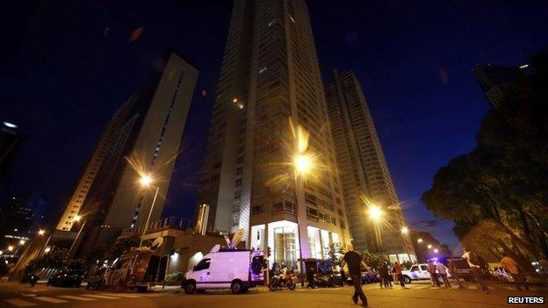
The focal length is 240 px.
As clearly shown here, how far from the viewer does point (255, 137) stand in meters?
56.1

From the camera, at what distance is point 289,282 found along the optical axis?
16531 mm

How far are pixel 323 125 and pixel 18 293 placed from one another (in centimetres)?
6676

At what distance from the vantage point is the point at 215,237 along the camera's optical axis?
40.7m

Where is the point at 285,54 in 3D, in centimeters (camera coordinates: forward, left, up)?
(6525, -325, 2718)

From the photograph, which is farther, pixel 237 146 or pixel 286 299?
pixel 237 146

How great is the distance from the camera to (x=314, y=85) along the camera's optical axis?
247 ft

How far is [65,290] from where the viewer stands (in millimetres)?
15344

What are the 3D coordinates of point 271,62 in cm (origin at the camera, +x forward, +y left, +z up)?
(6331, 58, 2427)

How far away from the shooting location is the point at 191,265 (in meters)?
35.0

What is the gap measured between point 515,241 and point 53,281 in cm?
4642

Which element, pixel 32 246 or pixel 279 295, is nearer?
pixel 279 295

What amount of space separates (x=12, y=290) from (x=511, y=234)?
39883 millimetres

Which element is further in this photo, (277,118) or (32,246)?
(32,246)

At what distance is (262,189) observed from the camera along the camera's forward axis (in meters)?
48.0

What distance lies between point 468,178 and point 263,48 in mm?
60182

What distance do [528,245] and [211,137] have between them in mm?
63670

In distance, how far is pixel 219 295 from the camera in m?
11.6

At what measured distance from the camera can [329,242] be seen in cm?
4903

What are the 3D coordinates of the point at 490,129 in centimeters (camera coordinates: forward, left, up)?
(1912, -1738, 197)

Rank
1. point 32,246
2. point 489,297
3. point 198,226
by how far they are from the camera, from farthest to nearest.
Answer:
point 32,246 → point 198,226 → point 489,297

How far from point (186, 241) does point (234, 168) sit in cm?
2467

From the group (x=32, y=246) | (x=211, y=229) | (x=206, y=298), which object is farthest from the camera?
(x=32, y=246)
